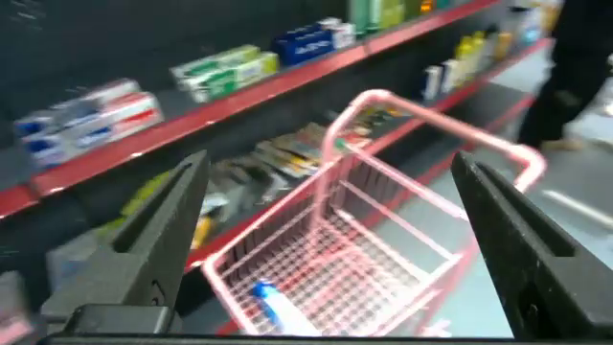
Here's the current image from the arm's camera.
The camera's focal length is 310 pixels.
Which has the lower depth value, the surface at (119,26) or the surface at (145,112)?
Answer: surface at (145,112)
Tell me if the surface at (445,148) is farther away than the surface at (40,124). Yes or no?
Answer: yes
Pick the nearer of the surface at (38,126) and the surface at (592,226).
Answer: surface at (38,126)
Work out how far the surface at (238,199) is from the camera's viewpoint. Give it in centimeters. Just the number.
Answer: 102
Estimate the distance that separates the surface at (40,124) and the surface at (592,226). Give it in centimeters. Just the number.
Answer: 209
